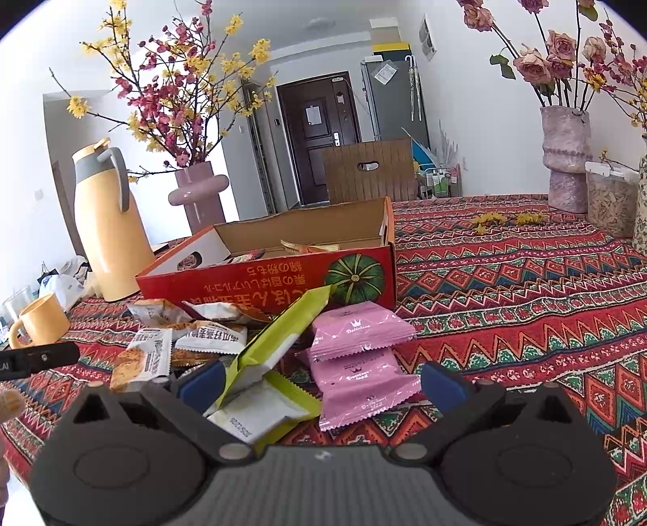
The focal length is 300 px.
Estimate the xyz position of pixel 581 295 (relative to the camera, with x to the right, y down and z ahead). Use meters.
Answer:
(0.277, 0.004, 0.235)

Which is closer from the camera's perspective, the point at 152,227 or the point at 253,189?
the point at 152,227

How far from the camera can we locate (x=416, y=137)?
8.760 ft

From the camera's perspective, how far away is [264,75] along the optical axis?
345.7cm

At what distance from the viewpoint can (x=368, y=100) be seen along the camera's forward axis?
2611 mm

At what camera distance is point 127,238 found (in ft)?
1.523

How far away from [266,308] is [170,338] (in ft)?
0.361

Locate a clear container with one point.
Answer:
(610, 202)

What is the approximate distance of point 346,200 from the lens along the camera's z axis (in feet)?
4.106

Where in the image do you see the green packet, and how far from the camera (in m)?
(275, 348), 0.204 m

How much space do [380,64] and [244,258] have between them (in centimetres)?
301.6

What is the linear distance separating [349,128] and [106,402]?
4.968 meters

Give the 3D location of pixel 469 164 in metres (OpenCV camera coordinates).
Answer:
(0.886, -0.780, 1.564)

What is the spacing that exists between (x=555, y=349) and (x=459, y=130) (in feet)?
6.313

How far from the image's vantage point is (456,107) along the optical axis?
1552 millimetres

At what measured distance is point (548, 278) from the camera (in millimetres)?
283

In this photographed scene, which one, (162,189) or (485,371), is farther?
(162,189)

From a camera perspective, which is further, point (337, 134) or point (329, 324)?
point (337, 134)

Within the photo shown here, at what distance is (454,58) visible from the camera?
1252 mm
